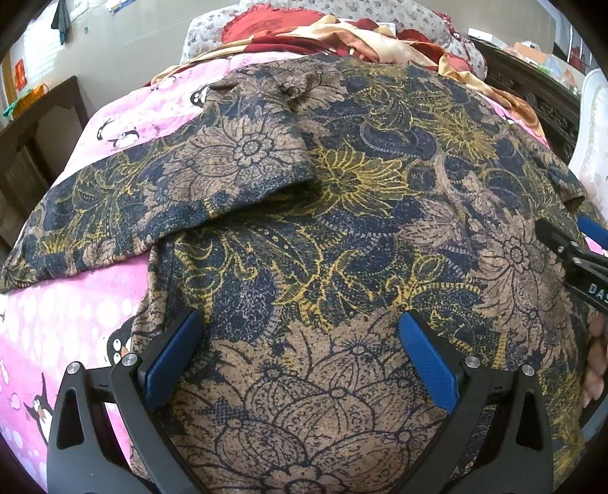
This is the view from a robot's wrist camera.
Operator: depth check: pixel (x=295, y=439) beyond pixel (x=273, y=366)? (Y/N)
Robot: N
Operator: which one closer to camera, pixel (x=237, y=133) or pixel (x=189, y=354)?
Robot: pixel (x=189, y=354)
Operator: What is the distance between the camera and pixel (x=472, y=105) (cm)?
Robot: approximately 19.4 centimeters
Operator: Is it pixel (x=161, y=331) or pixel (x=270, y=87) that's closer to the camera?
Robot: pixel (x=161, y=331)
